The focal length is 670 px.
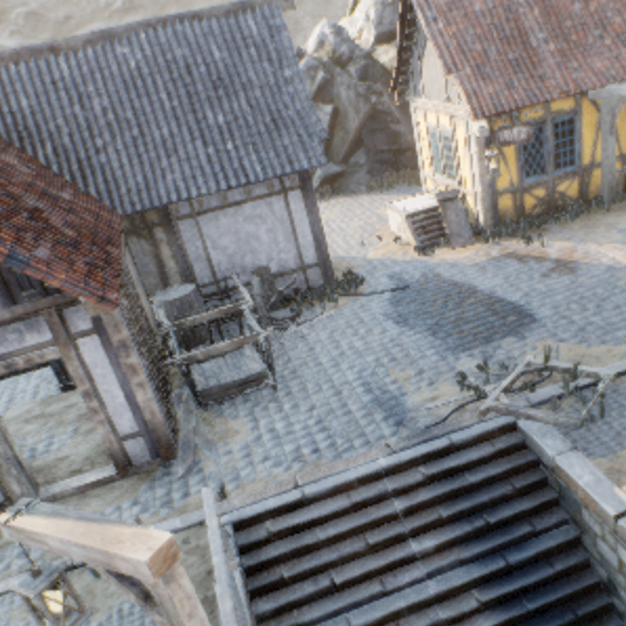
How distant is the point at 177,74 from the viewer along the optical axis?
14.8 metres

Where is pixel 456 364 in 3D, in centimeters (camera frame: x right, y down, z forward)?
(255, 93, 1153)

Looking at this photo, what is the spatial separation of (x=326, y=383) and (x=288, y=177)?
5.20 meters

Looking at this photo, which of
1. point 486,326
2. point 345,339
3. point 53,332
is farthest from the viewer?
point 345,339

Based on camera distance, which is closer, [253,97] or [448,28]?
[253,97]

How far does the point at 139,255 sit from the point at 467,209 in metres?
8.30

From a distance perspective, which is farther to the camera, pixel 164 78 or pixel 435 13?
pixel 435 13

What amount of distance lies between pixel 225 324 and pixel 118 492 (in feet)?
18.4

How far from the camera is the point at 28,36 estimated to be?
65624mm

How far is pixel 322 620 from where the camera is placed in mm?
8365

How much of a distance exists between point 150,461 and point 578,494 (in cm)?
650

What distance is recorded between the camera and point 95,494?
10489 millimetres

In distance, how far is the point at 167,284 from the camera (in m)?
15.4

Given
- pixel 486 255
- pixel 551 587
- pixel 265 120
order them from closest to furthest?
pixel 551 587 < pixel 265 120 < pixel 486 255

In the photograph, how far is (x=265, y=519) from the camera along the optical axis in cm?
913

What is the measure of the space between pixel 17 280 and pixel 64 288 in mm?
903

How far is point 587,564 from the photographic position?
8.49 metres

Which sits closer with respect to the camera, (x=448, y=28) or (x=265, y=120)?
(x=265, y=120)

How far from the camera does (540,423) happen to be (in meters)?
9.40

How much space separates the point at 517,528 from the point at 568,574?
90cm

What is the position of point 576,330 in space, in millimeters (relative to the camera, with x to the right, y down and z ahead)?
(4750, 338, 11621)

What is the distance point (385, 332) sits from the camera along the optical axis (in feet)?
43.8

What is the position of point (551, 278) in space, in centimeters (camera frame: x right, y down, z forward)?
(508, -70, 1391)
